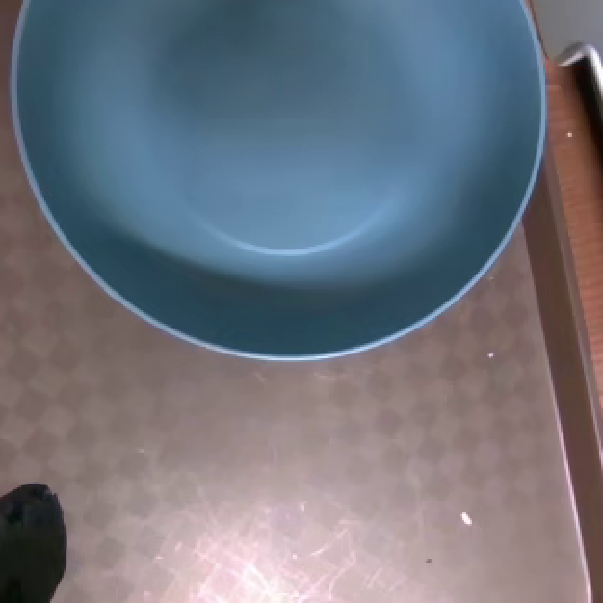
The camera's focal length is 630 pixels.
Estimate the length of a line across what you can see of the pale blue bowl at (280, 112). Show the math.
Actual size ≈ 19.5 cm
Edge pixels: (24, 153), (540, 153)
Size in pixels = 540 − 24 = 516 px
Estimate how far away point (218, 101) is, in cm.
27.8
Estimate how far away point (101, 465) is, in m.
0.272
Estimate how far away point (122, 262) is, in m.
0.241
